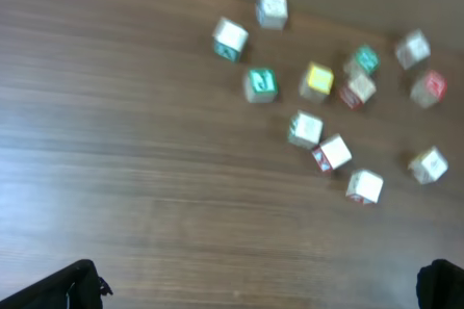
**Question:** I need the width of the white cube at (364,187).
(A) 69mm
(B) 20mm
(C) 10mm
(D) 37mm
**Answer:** (D) 37mm

